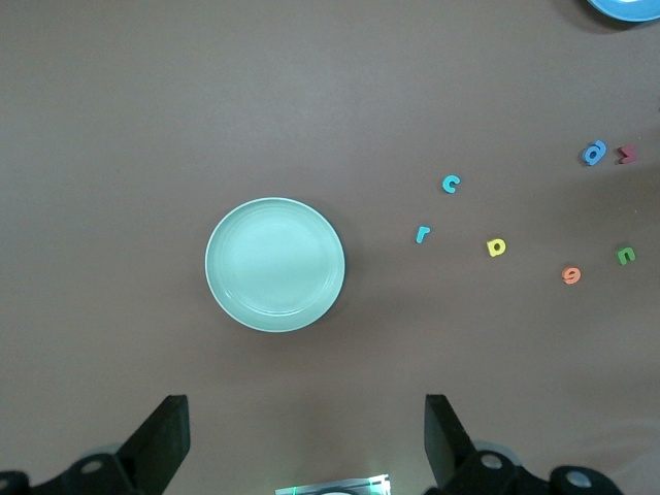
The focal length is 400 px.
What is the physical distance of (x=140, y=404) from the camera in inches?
24.92

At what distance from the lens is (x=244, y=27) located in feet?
1.73

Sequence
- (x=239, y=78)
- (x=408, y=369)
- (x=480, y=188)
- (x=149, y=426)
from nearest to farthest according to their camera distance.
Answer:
(x=149, y=426) → (x=239, y=78) → (x=480, y=188) → (x=408, y=369)

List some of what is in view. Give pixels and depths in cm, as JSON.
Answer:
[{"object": "green plate", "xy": [273, 264], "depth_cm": 58.8}]

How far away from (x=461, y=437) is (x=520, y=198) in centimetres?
54.6

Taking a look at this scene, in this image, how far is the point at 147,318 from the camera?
60.4cm

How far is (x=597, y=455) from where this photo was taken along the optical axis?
685 millimetres

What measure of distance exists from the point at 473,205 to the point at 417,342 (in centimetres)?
22.8

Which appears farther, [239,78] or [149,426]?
[239,78]

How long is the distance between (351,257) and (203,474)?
0.44m

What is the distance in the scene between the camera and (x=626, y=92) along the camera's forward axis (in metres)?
0.56

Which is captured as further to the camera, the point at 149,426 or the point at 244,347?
the point at 244,347

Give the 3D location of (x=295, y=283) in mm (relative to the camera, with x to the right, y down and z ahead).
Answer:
(-56, 46, 594)

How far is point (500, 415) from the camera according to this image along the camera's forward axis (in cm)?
66.1

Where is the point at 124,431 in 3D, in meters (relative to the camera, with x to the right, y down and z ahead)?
(-0.338, 0.291, 0.641)

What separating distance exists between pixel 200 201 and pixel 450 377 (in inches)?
18.67

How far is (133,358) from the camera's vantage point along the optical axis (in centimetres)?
61.6

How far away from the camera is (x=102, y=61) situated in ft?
1.74
